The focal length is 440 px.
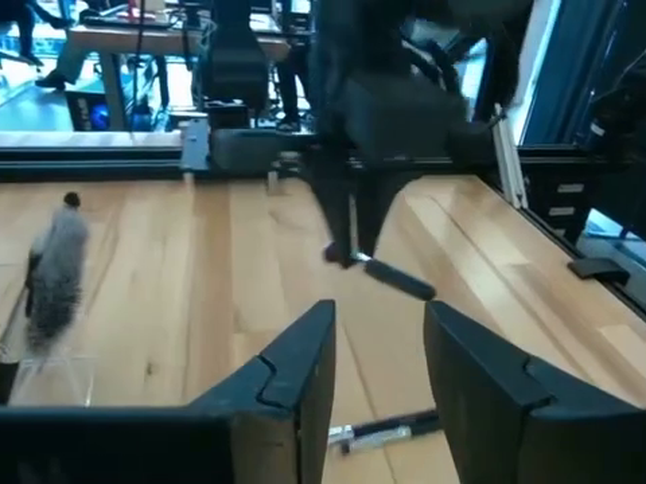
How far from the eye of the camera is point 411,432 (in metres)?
0.273

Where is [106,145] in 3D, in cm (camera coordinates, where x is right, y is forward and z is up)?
(-30.7, 63.2, 13.7)

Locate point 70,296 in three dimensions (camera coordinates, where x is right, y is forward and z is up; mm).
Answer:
(-114, 202, -25)

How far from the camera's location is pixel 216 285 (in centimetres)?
39.0

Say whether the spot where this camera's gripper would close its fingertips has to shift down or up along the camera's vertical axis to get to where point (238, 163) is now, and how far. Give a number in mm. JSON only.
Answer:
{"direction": "up", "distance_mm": 66}

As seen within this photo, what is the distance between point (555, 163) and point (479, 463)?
27.06 inches

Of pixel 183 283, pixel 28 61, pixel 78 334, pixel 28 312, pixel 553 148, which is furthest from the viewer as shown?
pixel 28 61

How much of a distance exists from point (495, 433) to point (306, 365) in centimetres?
3.2

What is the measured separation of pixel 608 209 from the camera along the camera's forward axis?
2.329 meters

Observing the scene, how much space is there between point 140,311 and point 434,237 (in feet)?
0.998

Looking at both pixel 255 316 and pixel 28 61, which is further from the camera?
pixel 28 61

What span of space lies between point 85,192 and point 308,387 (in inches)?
21.37

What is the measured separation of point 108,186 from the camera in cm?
54.2

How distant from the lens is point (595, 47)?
2.344 metres

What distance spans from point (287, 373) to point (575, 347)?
354 mm

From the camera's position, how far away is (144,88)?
243.2 cm

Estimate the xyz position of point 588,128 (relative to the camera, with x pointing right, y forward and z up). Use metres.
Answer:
(0.439, 0.697, 0.188)

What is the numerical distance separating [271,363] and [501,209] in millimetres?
540

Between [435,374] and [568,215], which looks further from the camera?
[568,215]

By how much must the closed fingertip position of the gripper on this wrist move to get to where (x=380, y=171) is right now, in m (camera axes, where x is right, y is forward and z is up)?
(0.021, 0.165, 0.065)

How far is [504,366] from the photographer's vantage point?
0.069m

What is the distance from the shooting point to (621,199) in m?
2.252

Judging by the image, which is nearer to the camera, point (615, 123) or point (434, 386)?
point (434, 386)

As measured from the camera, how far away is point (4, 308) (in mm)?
352

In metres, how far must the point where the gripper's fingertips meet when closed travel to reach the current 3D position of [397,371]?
0.223

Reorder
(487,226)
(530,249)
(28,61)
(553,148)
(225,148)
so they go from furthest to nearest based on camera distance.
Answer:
(28,61) → (553,148) → (487,226) → (530,249) → (225,148)

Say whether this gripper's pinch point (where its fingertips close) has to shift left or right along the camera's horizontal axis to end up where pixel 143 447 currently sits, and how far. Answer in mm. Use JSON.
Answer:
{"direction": "left", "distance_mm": 30}
